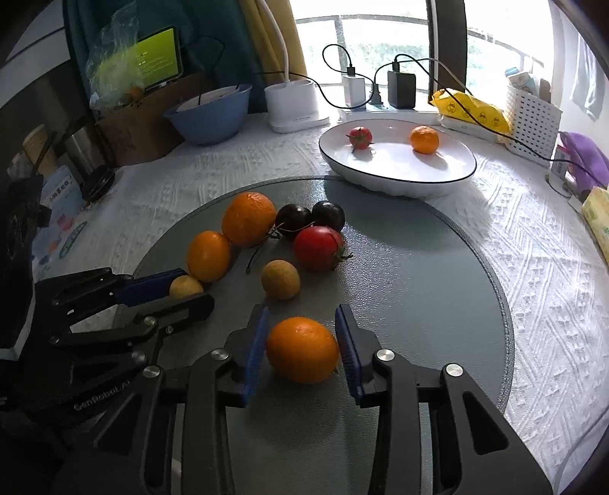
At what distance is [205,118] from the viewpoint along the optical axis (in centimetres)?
30.9

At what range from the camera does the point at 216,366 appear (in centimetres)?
7.0

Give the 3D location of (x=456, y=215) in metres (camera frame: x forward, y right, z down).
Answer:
(0.181, 0.144, -0.031)

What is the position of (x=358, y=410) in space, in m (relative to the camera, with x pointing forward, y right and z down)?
(0.099, 0.030, 0.085)

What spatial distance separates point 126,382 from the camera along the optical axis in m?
0.067

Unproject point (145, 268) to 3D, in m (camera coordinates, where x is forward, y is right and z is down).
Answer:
(0.191, -0.151, 0.019)

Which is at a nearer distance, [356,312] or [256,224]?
[356,312]

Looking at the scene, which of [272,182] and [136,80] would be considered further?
[136,80]

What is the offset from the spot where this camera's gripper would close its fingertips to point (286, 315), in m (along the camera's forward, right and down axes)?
(0.015, -0.011, 0.006)

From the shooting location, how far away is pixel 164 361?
0.130 m

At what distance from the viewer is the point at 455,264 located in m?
0.146

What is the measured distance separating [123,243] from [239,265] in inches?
6.99

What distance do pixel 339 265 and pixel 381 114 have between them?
29.5 centimetres

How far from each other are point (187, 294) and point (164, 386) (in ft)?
0.286

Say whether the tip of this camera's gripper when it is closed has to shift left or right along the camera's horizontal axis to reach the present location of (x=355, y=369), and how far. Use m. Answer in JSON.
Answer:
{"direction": "right", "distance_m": 0.018}

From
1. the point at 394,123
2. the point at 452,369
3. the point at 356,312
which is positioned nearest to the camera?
the point at 452,369

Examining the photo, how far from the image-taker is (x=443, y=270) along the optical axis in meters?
0.145

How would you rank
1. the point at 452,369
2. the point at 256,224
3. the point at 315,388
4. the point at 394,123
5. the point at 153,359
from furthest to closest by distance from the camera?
the point at 394,123 → the point at 256,224 → the point at 315,388 → the point at 153,359 → the point at 452,369

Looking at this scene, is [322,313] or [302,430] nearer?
[302,430]

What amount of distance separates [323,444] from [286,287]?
0.095 metres

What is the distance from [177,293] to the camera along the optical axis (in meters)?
0.141

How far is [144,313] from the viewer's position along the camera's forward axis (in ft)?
0.353

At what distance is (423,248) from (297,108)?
334 mm

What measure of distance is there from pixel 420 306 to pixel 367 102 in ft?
1.095

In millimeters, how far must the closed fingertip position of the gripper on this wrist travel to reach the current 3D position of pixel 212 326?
65

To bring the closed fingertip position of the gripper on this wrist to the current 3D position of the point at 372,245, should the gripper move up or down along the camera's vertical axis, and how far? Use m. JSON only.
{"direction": "up", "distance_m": 0.039}

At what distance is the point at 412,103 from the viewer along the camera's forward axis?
31.3 cm
